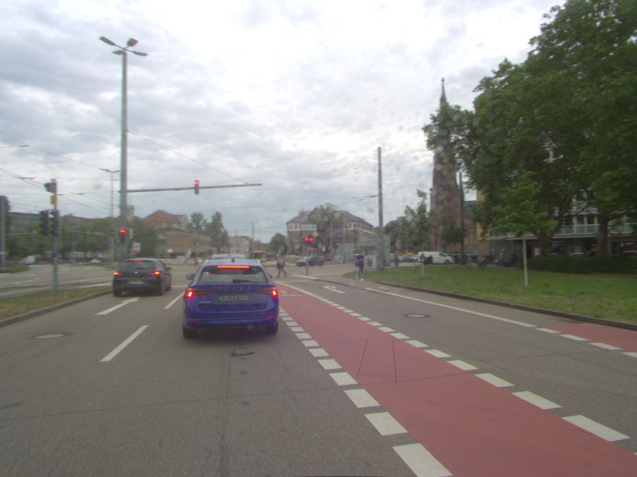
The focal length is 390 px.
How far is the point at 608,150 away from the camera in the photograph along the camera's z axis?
2195 cm

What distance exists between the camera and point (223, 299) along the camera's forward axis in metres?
6.67

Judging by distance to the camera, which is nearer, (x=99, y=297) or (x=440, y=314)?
(x=440, y=314)

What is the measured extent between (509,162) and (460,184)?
1879 cm

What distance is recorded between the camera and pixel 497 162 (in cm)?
2970

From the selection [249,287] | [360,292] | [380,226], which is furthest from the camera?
[380,226]

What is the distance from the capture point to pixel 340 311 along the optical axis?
10.8 meters

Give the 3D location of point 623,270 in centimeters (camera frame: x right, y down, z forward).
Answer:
(2129, 213, 2615)

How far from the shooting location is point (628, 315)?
8803 millimetres

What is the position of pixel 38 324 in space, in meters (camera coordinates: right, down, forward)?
(-6.21, 1.83, 8.99)

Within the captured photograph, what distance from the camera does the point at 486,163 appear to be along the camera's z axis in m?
29.3

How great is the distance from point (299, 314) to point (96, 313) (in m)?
5.23

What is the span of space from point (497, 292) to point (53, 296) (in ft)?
53.0

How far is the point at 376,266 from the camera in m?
33.0

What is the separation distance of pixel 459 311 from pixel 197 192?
18828 mm

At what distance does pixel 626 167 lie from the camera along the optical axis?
68.7 feet

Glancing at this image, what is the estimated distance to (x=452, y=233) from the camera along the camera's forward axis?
42723 mm

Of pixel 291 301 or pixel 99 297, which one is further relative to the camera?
pixel 99 297

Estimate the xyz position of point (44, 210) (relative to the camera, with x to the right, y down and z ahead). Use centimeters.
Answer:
(-1185, -116, 1768)

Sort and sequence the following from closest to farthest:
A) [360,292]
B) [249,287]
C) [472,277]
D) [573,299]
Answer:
1. [249,287]
2. [573,299]
3. [360,292]
4. [472,277]

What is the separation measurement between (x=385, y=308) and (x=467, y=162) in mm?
28653

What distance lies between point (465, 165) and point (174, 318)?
3214 centimetres
